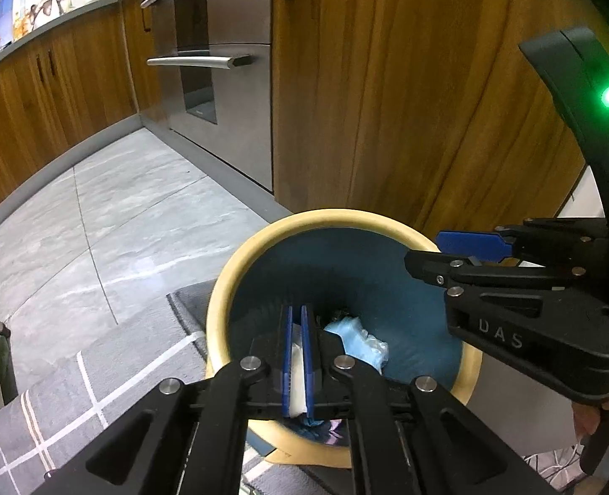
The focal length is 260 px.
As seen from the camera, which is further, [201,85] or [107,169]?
[107,169]

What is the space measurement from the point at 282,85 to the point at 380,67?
0.575ft

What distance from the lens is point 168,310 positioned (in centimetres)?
23.0

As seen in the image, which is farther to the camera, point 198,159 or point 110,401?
point 198,159

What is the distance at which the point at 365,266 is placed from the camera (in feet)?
1.093

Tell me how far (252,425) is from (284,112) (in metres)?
0.419

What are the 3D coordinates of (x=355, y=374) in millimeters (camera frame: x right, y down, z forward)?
(15, 37, 69)

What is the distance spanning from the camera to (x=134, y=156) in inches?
34.69

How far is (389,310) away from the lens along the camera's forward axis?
1.173 feet

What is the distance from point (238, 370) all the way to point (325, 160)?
36.4cm

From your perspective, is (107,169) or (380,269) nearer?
(380,269)

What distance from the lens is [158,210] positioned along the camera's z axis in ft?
2.187

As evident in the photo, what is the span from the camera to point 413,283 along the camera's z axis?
299 millimetres

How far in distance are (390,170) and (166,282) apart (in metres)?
0.501

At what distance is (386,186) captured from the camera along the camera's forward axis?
1.089 feet

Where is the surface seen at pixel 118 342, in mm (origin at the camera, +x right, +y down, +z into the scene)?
(-189, 97, 201)

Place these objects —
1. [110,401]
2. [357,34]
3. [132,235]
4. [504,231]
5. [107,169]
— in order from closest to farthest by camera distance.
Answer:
[504,231] → [110,401] → [357,34] → [132,235] → [107,169]

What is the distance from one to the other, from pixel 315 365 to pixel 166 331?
0.202m

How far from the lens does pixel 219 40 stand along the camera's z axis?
36.9 centimetres

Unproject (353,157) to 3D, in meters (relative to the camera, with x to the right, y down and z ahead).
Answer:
(0.070, -0.126, 0.344)

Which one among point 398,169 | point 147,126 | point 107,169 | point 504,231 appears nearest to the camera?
point 504,231

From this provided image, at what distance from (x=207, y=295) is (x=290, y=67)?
337mm

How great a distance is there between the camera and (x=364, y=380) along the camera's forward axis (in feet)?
0.216
